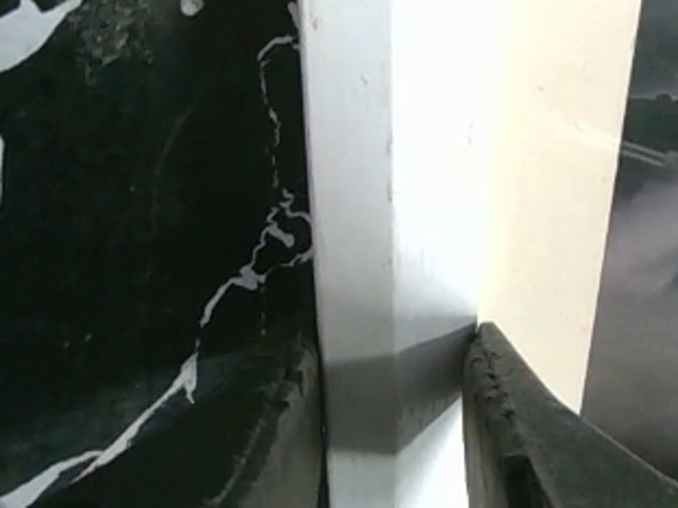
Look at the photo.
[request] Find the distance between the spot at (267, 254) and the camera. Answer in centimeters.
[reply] 14.7 centimeters
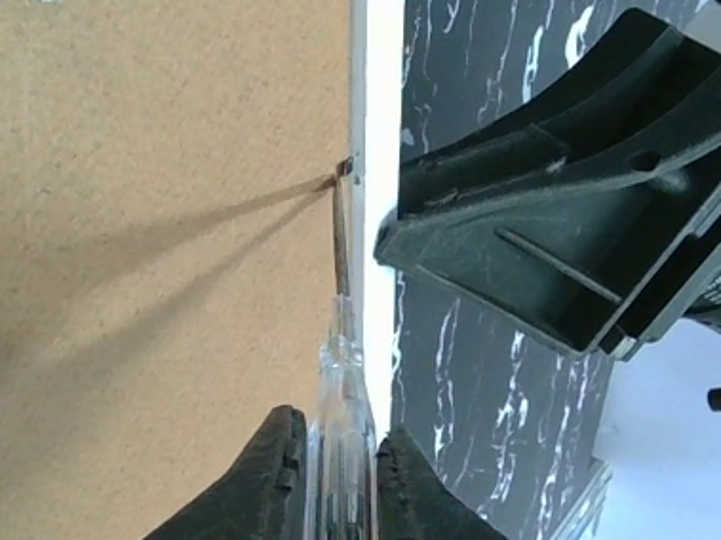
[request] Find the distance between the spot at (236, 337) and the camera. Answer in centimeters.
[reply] 20.2 centimeters
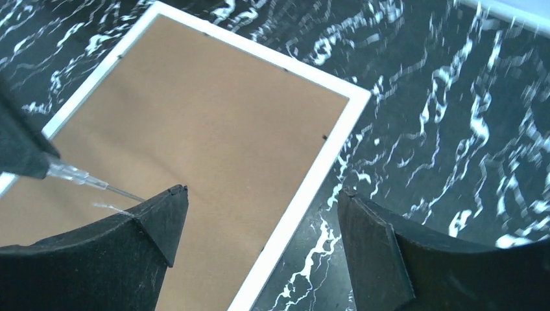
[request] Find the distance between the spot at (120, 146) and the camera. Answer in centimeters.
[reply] 34.6 centimeters
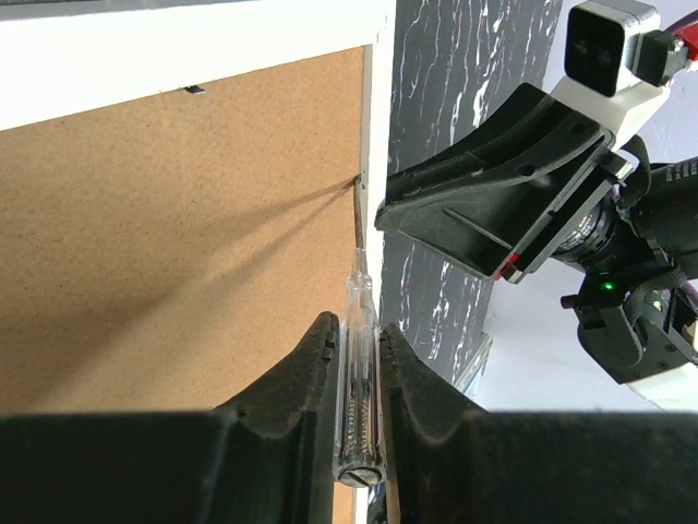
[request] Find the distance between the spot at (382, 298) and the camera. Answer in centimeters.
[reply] 34.4 centimeters
